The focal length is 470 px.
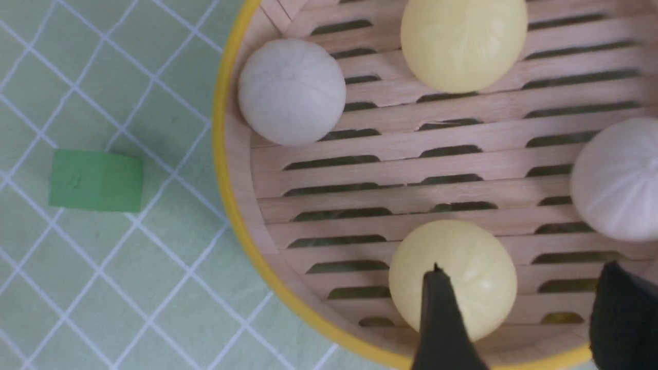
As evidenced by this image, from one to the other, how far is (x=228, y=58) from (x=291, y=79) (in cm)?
3.3

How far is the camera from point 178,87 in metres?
0.310

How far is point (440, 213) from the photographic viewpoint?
9.22 inches

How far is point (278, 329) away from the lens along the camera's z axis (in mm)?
280

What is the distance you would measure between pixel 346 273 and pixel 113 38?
0.775ft

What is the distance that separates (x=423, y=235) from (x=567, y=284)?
7.3 centimetres

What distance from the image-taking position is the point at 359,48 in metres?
0.247

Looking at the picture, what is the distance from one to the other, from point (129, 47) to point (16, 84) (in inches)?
3.88

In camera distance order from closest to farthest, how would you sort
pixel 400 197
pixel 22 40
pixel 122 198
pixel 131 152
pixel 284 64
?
1. pixel 284 64
2. pixel 400 197
3. pixel 122 198
4. pixel 131 152
5. pixel 22 40

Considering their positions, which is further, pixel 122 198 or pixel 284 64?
pixel 122 198

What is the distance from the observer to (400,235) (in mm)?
237

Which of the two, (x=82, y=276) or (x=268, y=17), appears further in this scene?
(x=82, y=276)

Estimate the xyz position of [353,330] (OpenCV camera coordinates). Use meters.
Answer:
(0.006, 0.062, 0.210)

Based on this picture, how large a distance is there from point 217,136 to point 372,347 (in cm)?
12.1

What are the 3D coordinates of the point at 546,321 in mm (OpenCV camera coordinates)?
(95, 58, 214)

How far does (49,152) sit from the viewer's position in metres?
0.331

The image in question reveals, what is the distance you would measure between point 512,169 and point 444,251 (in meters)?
0.062

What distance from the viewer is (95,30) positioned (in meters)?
0.330

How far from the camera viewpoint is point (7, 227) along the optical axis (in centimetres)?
33.3

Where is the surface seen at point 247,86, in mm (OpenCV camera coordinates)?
(-43, -50, 219)

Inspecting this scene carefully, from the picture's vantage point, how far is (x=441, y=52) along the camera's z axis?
0.205 metres

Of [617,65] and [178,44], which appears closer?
[617,65]

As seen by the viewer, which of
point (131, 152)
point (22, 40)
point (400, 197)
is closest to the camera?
point (400, 197)
